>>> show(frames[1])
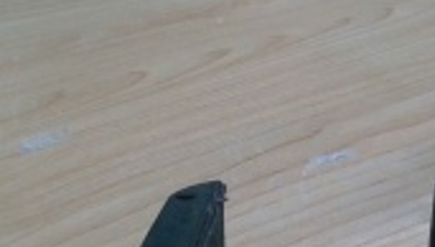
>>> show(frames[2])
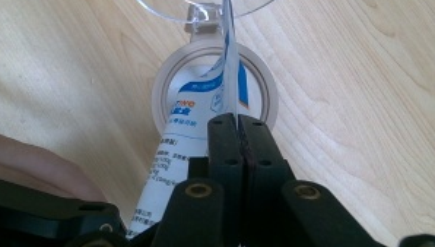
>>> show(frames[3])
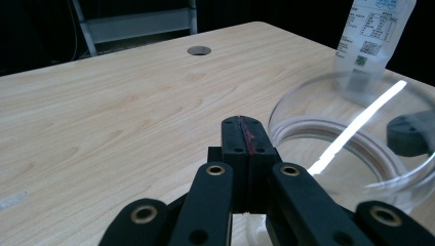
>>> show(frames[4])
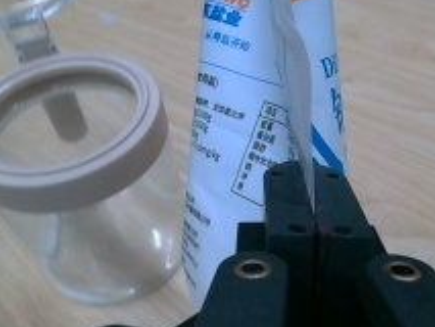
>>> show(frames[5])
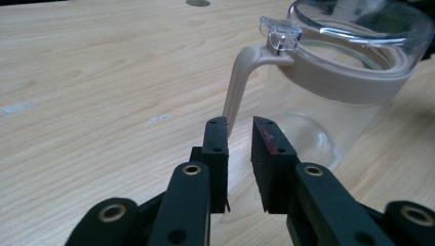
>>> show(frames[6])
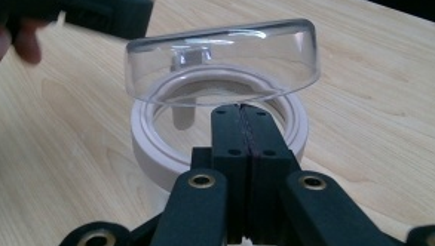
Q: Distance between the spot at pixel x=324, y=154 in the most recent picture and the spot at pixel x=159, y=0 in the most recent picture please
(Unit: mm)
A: 345 mm
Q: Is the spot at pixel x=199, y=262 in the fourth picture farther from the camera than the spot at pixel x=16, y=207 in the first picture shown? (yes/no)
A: No
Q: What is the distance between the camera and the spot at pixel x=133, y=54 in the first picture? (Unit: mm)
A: 321 mm
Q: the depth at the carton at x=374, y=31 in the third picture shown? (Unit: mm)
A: 283 mm
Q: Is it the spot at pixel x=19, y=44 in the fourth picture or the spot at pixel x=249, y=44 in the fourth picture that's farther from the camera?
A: The spot at pixel x=19, y=44 in the fourth picture
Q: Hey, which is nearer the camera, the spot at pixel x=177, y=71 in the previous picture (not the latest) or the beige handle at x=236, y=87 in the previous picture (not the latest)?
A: The beige handle at x=236, y=87 in the previous picture (not the latest)
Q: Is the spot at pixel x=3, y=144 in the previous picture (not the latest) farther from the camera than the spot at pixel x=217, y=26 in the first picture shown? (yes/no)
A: No
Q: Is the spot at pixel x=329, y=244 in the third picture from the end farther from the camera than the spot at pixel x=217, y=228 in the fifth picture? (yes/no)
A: No
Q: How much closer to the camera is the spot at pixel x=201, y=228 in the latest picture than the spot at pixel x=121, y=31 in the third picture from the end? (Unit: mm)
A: 347 mm
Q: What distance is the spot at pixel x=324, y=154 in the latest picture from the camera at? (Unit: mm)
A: 254 mm
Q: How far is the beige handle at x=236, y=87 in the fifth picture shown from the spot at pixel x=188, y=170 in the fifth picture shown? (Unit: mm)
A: 84 mm
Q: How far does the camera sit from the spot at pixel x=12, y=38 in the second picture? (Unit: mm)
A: 268 mm
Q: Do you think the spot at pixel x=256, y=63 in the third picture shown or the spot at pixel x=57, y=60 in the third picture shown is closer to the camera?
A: The spot at pixel x=256, y=63 in the third picture shown
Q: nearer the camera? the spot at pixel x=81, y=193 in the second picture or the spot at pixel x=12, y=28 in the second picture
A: The spot at pixel x=81, y=193 in the second picture
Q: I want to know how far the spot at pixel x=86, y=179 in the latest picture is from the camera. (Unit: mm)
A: 228 mm
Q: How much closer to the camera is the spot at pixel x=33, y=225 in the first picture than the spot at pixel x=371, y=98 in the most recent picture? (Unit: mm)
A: 105 mm
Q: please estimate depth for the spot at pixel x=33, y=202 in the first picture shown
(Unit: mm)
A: 219 mm
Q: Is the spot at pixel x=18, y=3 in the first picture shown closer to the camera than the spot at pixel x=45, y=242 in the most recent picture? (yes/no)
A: No
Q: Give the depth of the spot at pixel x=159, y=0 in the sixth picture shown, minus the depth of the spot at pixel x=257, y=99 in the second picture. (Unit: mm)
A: 269 mm
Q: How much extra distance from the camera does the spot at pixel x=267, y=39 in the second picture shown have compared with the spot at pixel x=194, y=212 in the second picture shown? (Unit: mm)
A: 233 mm
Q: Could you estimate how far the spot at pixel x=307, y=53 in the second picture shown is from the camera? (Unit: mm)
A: 303 mm
